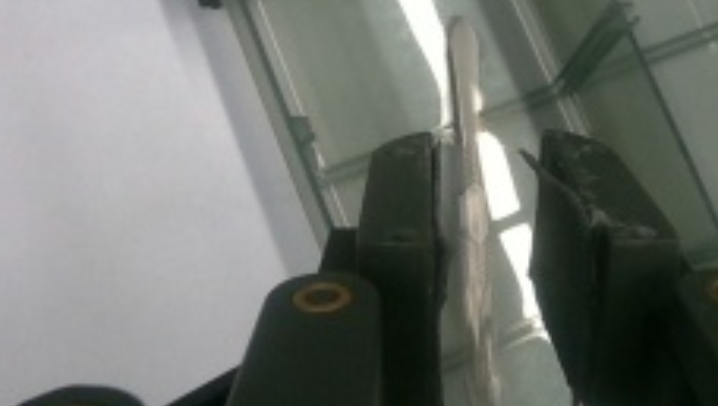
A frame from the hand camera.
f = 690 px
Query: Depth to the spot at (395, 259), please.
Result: The camera is 0.080 m from the spot at (395, 259).
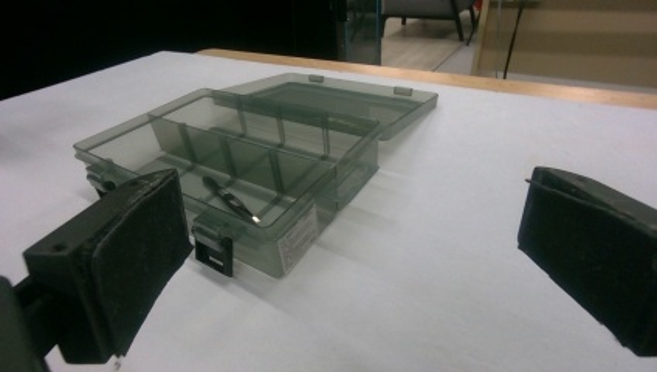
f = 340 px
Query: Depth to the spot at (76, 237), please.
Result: The camera is 0.058 m from the spot at (76, 237).
